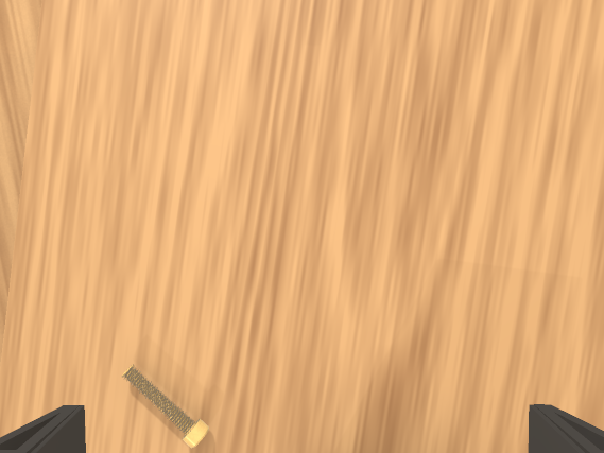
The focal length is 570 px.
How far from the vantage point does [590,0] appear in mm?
196

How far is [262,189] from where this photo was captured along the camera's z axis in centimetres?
20.3

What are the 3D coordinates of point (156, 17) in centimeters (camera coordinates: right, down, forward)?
(-5.2, -7.4, 20.2)

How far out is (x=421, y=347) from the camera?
0.204m

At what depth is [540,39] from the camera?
0.197 m

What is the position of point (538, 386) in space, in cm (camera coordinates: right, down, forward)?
(8.3, 5.6, 20.3)

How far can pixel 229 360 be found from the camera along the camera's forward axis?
0.207m

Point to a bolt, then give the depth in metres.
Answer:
[169, 408], 0.201 metres

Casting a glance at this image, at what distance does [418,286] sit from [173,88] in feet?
0.368

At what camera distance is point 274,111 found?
0.202m

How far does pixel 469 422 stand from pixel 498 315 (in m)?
0.040

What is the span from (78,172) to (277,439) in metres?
0.121

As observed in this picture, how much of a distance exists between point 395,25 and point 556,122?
2.55 inches

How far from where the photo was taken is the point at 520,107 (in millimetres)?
198

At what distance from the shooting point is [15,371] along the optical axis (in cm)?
21.0
